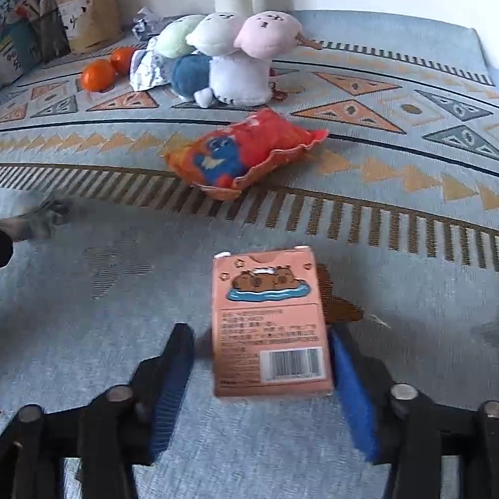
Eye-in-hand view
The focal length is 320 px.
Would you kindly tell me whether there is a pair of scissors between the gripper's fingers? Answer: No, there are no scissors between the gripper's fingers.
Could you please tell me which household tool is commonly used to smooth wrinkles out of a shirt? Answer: A clothes iron
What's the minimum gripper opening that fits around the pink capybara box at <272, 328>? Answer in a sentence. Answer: It measures about 4.1 cm.
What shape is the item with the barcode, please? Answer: A rectangular box
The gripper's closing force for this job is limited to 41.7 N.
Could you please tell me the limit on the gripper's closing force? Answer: 41.7 N
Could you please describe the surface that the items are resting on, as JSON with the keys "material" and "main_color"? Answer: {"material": "fabric", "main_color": "grey-blue"}
